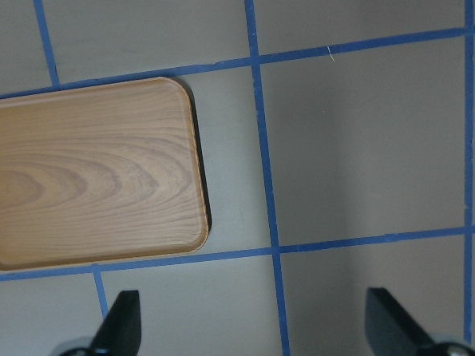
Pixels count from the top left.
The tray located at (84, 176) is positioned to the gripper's left.
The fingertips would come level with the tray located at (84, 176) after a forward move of 31 cm.
